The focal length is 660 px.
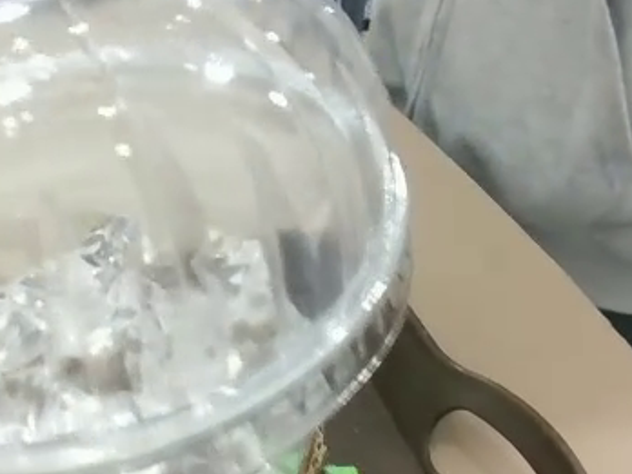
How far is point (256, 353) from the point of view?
69 millimetres

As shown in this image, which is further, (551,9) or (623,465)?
(551,9)

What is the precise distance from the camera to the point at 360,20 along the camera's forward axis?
235.1 centimetres

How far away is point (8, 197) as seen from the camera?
6.7 centimetres

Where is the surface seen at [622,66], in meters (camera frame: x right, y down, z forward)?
(0.189, -0.106, 0.366)

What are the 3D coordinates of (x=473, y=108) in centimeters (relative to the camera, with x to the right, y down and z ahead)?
(11.1, -9.0, 44.7)

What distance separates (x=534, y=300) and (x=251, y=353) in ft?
0.832

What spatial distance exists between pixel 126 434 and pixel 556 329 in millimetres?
256

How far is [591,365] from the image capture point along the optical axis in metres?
0.267

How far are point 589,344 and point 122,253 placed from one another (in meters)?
0.257

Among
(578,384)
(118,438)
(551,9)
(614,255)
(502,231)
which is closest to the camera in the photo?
(118,438)

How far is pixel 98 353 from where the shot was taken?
65 mm

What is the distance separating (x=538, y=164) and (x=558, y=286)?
13.9 cm

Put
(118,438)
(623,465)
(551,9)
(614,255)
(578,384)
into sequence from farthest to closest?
(614,255), (551,9), (578,384), (623,465), (118,438)

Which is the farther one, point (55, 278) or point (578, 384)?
point (578, 384)

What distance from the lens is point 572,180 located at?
407mm

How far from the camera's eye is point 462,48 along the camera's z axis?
440 millimetres

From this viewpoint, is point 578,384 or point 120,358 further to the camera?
point 578,384

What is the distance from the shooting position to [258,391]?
0.224ft

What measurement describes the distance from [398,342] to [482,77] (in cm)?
25.1

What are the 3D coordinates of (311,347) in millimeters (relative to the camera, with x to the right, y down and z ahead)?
(0, 12, 72)

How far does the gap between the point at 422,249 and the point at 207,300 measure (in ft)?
0.856

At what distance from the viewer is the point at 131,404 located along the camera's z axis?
64mm
